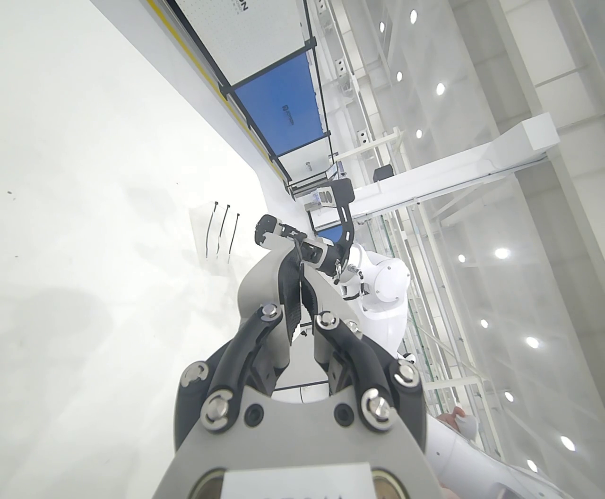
What's the z-distance of point <151, 485> from the camera? Tell me briefly.

Close to 18 centimetres.

How far into the scene is point <140, 40>, counting from the camera? Tell me briefly.

112 centimetres or so.

How much is the distance from point <227, 282> to point <212, 52>? Answer in a sentence.

I'd say 226 centimetres.

What is the distance between point <140, 40> and point <420, 286>, measured point to point? Tell me briefly.

Just about 601 centimetres.

